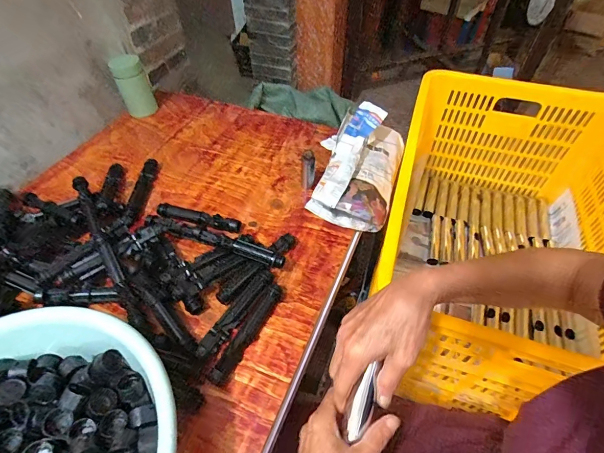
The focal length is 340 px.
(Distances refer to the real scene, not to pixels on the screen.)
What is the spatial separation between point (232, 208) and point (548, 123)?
2.340ft

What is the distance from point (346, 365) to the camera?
304 millimetres

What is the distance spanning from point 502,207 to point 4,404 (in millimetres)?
1076

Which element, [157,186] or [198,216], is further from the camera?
[157,186]

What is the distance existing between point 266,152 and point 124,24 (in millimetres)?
477

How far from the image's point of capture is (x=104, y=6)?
717mm

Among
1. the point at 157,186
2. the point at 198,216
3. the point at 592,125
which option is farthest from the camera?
the point at 592,125

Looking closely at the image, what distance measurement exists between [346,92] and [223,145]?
1871mm

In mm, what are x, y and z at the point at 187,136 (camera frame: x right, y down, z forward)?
(-251, -198, 755)

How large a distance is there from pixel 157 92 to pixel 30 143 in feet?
1.083

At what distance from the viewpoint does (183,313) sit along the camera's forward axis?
1.531ft

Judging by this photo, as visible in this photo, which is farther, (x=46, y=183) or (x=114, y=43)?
(x=114, y=43)

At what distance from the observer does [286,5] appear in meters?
1.602

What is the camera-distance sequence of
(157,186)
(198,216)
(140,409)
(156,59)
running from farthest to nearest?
(156,59)
(157,186)
(198,216)
(140,409)

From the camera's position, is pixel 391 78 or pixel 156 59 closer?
pixel 156 59

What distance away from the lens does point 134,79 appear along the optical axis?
0.766 meters

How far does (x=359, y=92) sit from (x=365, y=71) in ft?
0.501

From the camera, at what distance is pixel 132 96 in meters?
0.782

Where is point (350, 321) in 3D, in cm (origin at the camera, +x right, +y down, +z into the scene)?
(4.5, 8.9, 32.2)

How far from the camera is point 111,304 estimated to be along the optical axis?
0.485 m

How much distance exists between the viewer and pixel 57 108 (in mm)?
690

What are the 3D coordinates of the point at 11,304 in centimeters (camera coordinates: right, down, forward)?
(-39.3, 10.6, 46.5)

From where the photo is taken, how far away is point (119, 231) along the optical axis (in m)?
0.527
